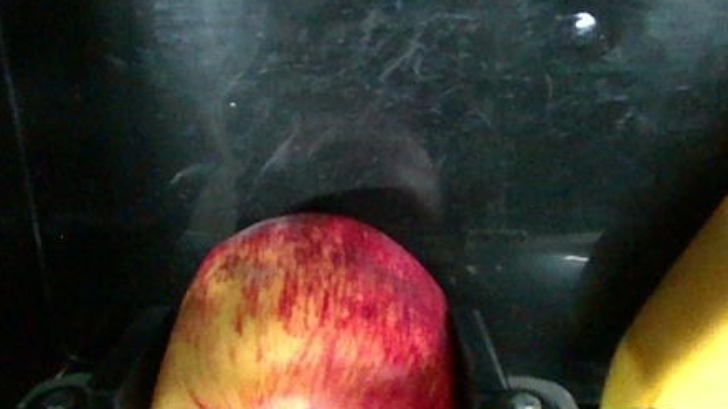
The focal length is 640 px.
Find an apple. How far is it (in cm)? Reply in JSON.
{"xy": [306, 386], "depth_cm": 11.5}
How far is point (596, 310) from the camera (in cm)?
17.3
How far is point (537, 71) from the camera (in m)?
0.154
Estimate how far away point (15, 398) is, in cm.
18.7
